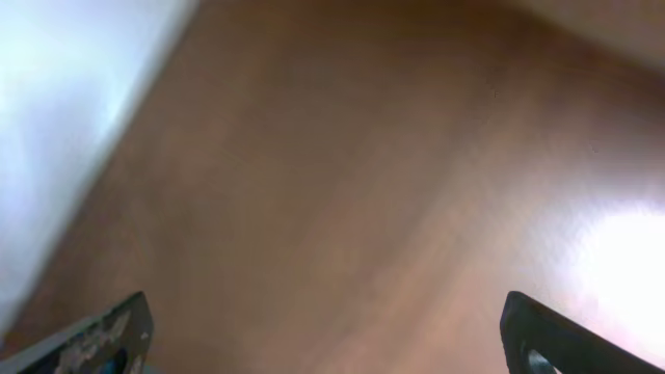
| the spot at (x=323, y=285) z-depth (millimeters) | 415 |
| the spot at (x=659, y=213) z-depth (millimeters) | 357 |
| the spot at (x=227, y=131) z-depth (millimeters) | 447 |
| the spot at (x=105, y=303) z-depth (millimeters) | 467 |
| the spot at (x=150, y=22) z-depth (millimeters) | 422 |
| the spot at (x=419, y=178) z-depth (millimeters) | 401 |
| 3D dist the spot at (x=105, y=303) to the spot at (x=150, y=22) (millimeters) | 384 |
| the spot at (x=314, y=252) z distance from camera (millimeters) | 419 |
